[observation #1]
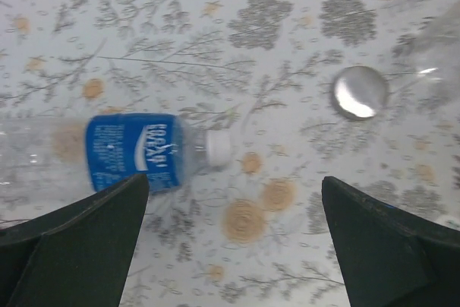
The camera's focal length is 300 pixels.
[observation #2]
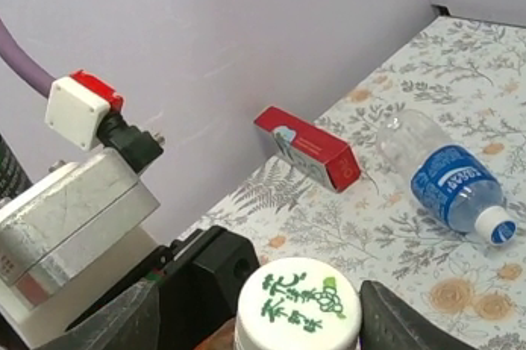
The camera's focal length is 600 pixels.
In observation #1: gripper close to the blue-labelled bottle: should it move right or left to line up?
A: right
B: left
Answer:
B
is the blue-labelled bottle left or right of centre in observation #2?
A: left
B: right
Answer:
B
